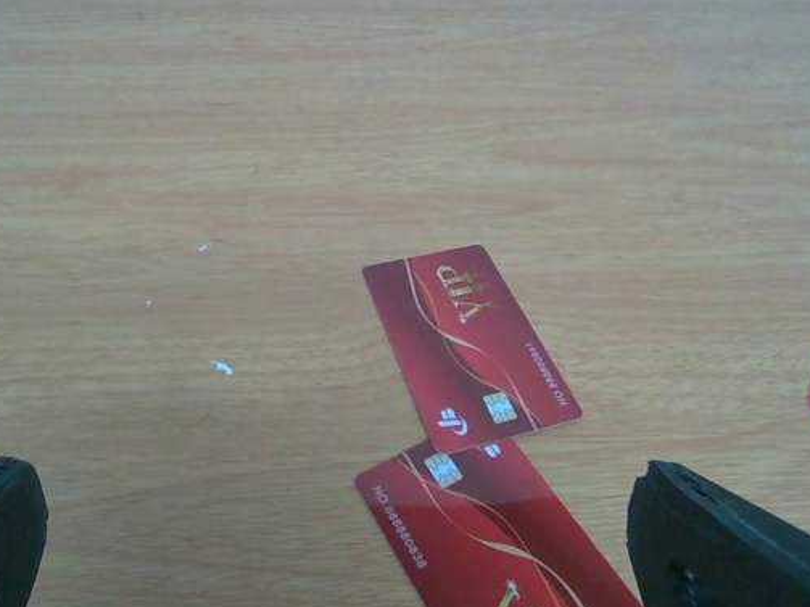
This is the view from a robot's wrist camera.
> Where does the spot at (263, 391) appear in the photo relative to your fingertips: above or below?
In the photo, the spot at (263, 391) is above the fingertips.
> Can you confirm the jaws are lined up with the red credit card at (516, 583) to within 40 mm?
No
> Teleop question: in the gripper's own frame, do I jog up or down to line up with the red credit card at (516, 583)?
To aim directly at the red credit card at (516, 583), the end effector must shift, in its own frame, down.
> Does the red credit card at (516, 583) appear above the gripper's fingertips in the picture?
No.
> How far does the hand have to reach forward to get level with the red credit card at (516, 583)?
Along where the gripper points, the separation between its tips and the red credit card at (516, 583) is 0.053 m.
